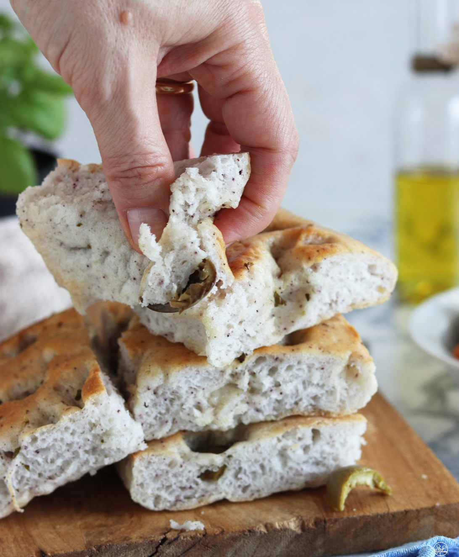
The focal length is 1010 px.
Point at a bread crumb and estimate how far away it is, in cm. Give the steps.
Pixel: (186, 525)
Opposite edges: (170, 524), (203, 526)
Size in the image = √((203 − 170)² + (526 − 524)²) = 33 px
Physical size ≈ 1.3 cm
Distance = focal length × physical size ÷ size in the image = 1010 × 1.3 ÷ 33 = 39.8 cm
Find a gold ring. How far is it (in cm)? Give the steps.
Pixel: (174, 87)
Opposite edges: (156, 87), (193, 87)
Size in the image = 193 − 156 = 37 px
Physical size ≈ 1.6 cm
Distance = focal length × physical size ÷ size in the image = 1010 × 1.6 ÷ 37 = 43.7 cm
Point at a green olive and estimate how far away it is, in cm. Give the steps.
Pixel: (190, 290)
Opposite edges: (161, 312), (214, 269)
Size in the image = √((214 − 161)² + (312 − 269)²) = 68 px
Physical size ≈ 2.4 cm
Distance = focal length × physical size ÷ size in the image = 1010 × 2.4 ÷ 68 = 35.6 cm
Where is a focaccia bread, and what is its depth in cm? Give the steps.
Pixel: (277, 289)
Opposite edges: (157, 334), (375, 252)
Size in the image = √((375 − 157)² + (334 − 252)²) = 233 px
Physical size ≈ 9.1 cm
Distance = focal length × physical size ÷ size in the image = 1010 × 9.1 ÷ 233 = 39.4 cm
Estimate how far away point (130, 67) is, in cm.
32.7
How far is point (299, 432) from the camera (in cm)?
40.4
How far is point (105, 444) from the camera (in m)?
0.384
